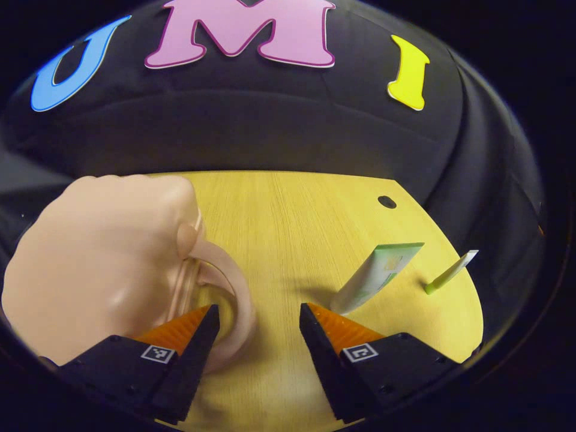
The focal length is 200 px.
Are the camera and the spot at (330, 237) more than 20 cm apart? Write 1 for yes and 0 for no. 1
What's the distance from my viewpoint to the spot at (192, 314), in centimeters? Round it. 11 cm.
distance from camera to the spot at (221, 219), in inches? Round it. 14 in.
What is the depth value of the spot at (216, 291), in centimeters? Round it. 22 cm.
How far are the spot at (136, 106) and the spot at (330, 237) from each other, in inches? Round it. 20 in.
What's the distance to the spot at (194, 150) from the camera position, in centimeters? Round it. 40 cm.
